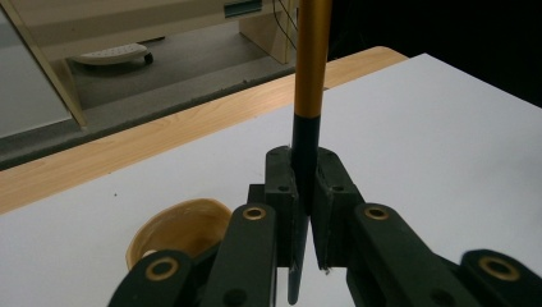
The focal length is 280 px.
What depth would a depth sensor at the camera report for pixel [13, 51]? Tell me briefly.
Answer: Around 39.1 inches.
Along the viewing direction, how far away is pixel [79, 79]? Tell me briefly.
Answer: Roughly 61.8 inches.
Estimate depth: pixel [405, 236]. Tell me briefly.
Answer: Around 2.5 inches.
Less than 30 inches between the lens and pixel [19, 86]? Return a boolean.
Answer: false
Between pixel [338, 62] and pixel [154, 76], which is at greater depth? Tell me briefly.
Answer: Probably pixel [154, 76].
Depth reading at pixel [145, 13]? Tell me briefly.
Answer: Approximately 46.4 inches.
If you measured straight from pixel [338, 62] to pixel [405, 236] with a ruler, what would you get? Tell me briefly.
Answer: Roughly 21.9 inches in a straight line.
Can you estimate how far pixel [145, 13] is from pixel [19, 86]? Tell me briefly.
Answer: About 22.1 inches.
